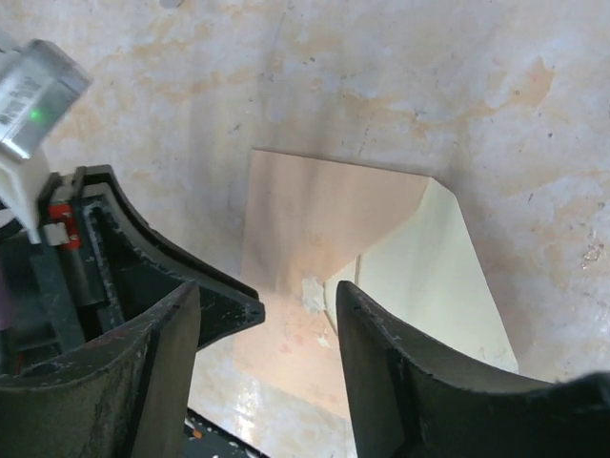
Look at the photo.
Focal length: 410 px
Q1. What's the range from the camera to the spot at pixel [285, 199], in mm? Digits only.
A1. 259

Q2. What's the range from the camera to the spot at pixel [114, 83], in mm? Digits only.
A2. 307

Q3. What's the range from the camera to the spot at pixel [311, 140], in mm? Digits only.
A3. 245

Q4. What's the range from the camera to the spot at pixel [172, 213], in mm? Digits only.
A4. 304

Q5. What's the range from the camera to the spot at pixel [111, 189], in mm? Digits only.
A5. 200

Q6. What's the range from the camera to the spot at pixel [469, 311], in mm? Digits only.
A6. 223

